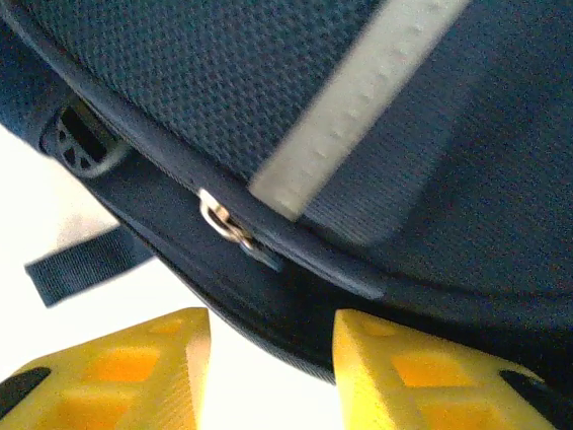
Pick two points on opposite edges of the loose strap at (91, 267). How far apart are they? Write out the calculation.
True span ≈ 2.5 cm
Edge pixels: (80, 242), (98, 284)
Apparent span = √((98 - 80)² + (284 - 242)²) = 46 px
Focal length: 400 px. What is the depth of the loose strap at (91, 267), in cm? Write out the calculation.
Distance = focal length · true span / apparent span = 400 · 2.5 / 46 = 21.7 cm
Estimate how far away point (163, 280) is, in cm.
19.5
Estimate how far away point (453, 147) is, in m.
0.074
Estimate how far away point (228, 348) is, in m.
0.181
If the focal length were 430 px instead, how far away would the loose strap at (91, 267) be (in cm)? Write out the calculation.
Distance = focal length · true span / apparent span = 430 · 2.5 / 46 = 23.4 cm
